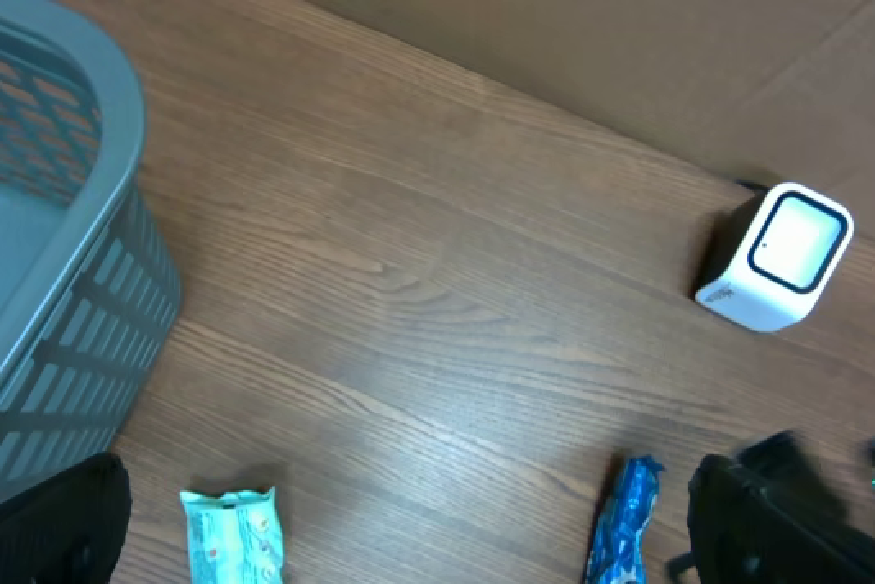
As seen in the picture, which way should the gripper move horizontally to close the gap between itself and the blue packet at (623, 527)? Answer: right
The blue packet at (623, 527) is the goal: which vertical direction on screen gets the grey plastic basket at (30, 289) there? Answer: down
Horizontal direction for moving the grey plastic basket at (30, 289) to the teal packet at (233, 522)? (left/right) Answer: right
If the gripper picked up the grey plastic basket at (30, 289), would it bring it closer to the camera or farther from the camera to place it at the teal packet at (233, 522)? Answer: farther
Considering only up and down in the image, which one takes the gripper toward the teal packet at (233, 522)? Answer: down
